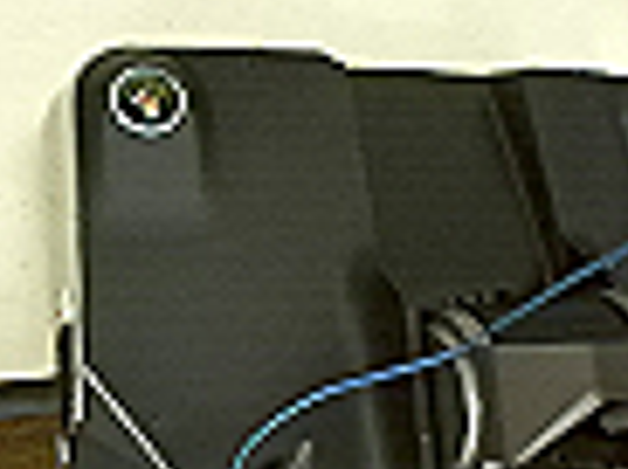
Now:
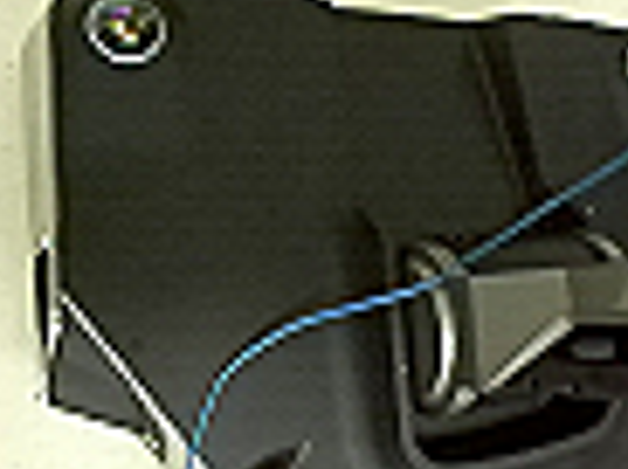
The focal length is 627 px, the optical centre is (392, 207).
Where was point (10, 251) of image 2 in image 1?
[32, 322]
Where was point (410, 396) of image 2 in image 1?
[436, 466]
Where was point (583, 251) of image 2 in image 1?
[610, 314]
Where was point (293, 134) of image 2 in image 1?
[313, 199]
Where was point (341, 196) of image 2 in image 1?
[362, 260]
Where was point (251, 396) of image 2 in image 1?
hidden
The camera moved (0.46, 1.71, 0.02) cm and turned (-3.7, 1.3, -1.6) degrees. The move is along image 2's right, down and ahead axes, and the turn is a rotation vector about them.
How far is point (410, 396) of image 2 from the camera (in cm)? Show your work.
In image 1: (436, 466)
Lens distortion: small
Without the rotation = (436, 466) rotated by (3.7, -1.3, 1.6) degrees = (414, 420)
Disparity in y = 420 − 396 = 24 px
Pixels from centre = 420 − 207 = 213 px
Depth = (focal length × move down − pixels from centre × move ahead) ÷ disparity = (627 × 1.71 − 213 × 0.02) ÷ 24 = (1072.17 − 4.26) ÷ 24 = 1067.91 ÷ 24 = 44.5 cm
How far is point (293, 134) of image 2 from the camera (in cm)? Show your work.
In image 1: (313, 199)
Lens distortion: small
Without the rotation = (313, 199) rotated by (3.7, -1.3, 1.6) degrees = (299, 156)
Disparity in y = 156 − 134 = 22 px
Pixels from centre = 156 − 207 = -51 px
Depth = (focal length × move down − pixels from centre × move ahead) ÷ disparity = (627 × 1.71 − (-51) × 0.02) ÷ 22 = (1072.17 − (-1.02)) ÷ 22 = 1073.19 ÷ 22 = 48.8 cm
